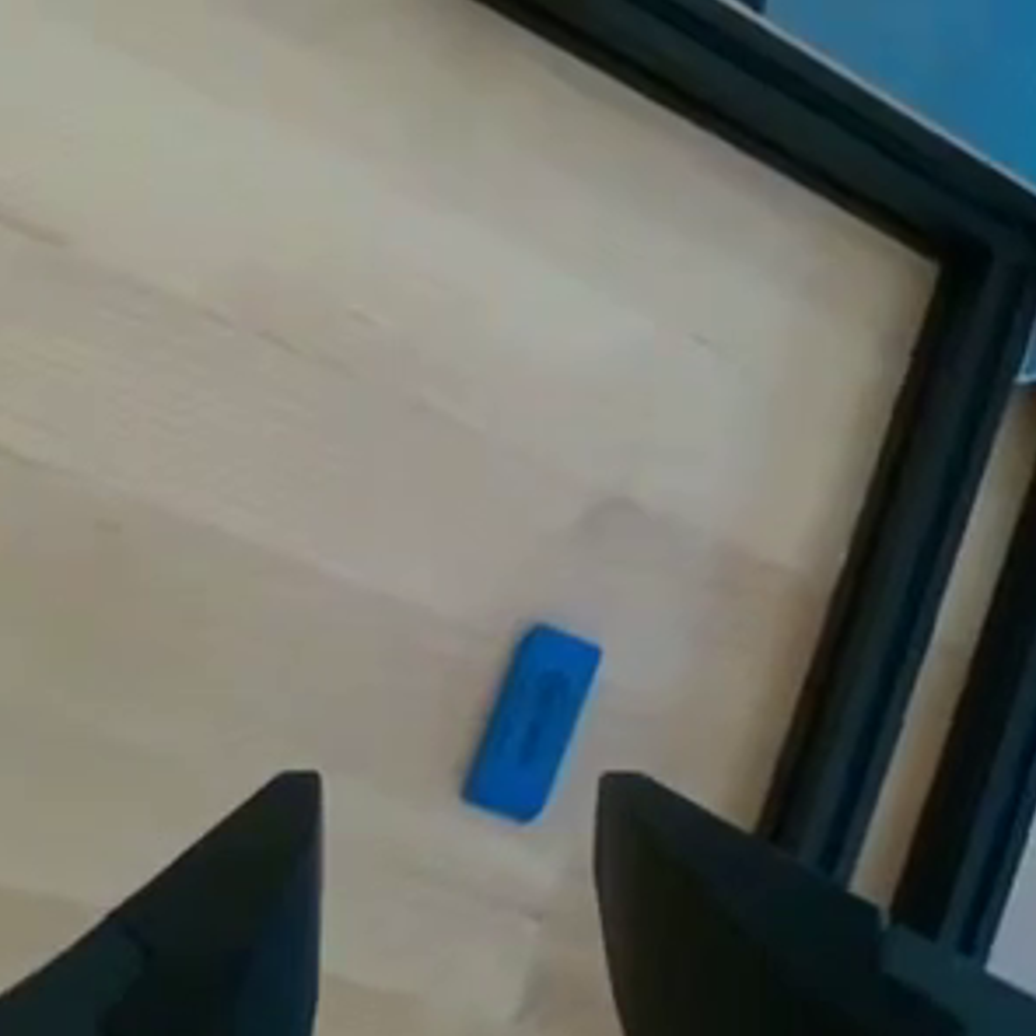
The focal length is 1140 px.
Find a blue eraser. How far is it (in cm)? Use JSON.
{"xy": [558, 659], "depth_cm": 29.6}
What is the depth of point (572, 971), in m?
0.310
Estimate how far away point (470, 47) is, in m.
0.281
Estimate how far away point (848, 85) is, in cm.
29.7
